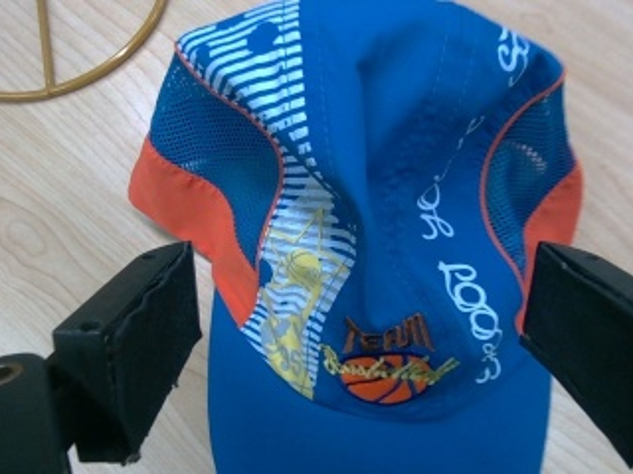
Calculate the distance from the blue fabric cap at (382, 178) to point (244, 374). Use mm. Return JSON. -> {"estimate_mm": 98}
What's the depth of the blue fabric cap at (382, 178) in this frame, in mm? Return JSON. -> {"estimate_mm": 131}
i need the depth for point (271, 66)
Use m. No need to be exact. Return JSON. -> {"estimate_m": 0.12}
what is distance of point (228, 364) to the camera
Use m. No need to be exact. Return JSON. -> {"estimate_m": 0.18}
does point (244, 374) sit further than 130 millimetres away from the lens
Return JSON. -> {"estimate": true}
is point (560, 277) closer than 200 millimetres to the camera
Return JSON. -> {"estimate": true}
